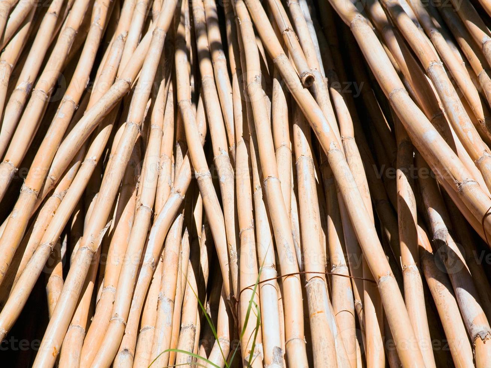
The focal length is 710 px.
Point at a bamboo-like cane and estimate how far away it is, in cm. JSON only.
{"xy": [200, 160], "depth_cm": 120.1}
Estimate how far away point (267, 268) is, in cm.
102.8
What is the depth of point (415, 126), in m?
1.059
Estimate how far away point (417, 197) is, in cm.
113.0
